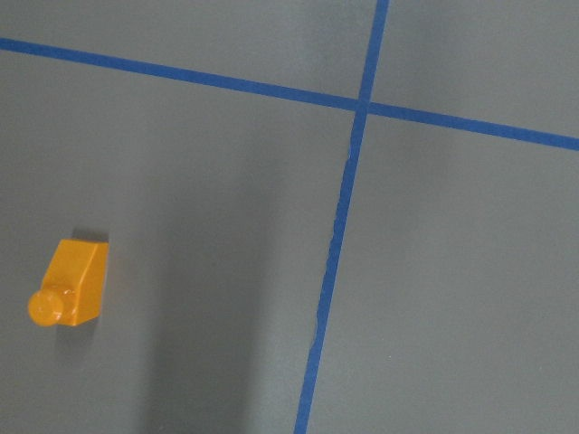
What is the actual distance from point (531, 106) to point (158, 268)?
344 millimetres

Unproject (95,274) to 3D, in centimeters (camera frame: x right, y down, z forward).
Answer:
(-16.1, 4.8, 34.4)

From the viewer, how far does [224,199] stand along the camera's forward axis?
35.7 cm

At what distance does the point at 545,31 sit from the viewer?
35.1 centimetres

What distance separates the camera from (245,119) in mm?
357

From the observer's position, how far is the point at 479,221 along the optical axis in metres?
0.351

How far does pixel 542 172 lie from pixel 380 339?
19.5cm

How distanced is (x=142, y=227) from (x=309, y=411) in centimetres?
21.1

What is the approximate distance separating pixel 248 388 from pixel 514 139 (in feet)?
1.007

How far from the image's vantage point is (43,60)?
0.362m

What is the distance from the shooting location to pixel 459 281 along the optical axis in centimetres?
35.1

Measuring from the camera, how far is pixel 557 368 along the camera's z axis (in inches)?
13.69

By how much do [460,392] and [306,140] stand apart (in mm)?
248

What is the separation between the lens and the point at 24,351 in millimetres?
359

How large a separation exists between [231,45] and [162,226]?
0.166 meters

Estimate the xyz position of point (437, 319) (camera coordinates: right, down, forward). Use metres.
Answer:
(0.123, 0.087, 0.351)

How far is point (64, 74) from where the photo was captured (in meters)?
0.362

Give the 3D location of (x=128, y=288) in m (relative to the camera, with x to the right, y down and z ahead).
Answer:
(-0.139, 0.063, 0.358)
